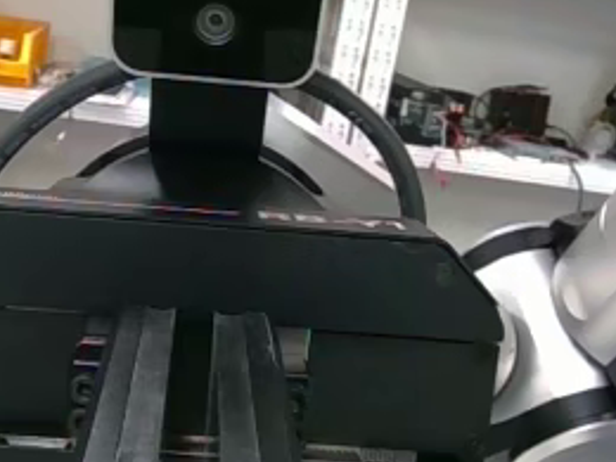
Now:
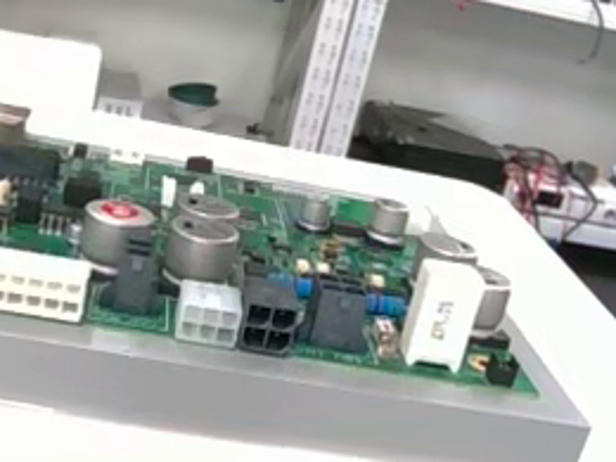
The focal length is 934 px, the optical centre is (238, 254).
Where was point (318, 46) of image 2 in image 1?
hidden
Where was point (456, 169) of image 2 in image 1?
hidden
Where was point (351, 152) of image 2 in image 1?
hidden
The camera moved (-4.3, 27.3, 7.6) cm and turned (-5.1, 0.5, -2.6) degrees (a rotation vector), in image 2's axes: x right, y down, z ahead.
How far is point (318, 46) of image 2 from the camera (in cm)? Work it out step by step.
Match in image 1: hidden, so can't triangulate
Depth: about 271.6 cm
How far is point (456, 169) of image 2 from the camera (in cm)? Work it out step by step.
Match in image 1: hidden, so can't triangulate
Depth: about 292.0 cm
